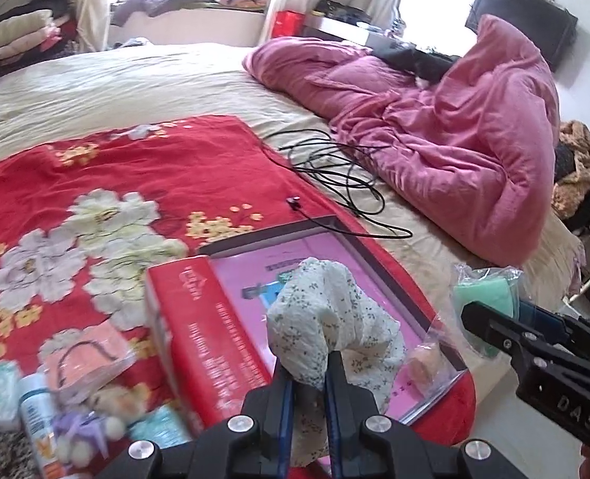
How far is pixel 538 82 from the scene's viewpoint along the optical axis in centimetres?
48.5

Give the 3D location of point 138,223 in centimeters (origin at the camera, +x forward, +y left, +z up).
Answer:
(44.4, 23.4, 2.8)

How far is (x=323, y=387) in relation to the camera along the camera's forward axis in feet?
0.320

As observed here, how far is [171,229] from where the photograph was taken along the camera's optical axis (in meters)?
0.453

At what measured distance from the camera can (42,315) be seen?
293mm

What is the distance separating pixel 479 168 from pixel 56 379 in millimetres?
695

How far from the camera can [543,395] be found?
0.297 feet

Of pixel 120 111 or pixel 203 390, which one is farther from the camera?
pixel 120 111

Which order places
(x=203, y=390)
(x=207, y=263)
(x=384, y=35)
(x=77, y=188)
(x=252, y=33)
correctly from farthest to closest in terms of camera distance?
1. (x=252, y=33)
2. (x=384, y=35)
3. (x=77, y=188)
4. (x=207, y=263)
5. (x=203, y=390)

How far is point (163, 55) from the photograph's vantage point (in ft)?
4.103

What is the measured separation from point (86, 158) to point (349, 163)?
57.4 centimetres

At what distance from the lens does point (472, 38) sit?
1830 millimetres

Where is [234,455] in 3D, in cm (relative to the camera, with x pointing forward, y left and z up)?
(6.5, 1.6, -5.2)

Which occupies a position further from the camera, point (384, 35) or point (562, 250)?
point (384, 35)

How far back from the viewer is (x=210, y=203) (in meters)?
0.514

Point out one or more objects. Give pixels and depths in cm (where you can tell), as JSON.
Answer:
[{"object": "white bottle", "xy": [46, 431]}, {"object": "crumpled pink duvet", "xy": [468, 131], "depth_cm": 58.0}, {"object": "peach pouch", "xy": [88, 357], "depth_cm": 24.9}, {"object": "red carton", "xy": [194, 331], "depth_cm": 25.2}, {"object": "floral cloth", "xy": [341, 315], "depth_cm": 11.7}]

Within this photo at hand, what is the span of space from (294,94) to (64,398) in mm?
999

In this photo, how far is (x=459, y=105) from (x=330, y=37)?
2547 mm
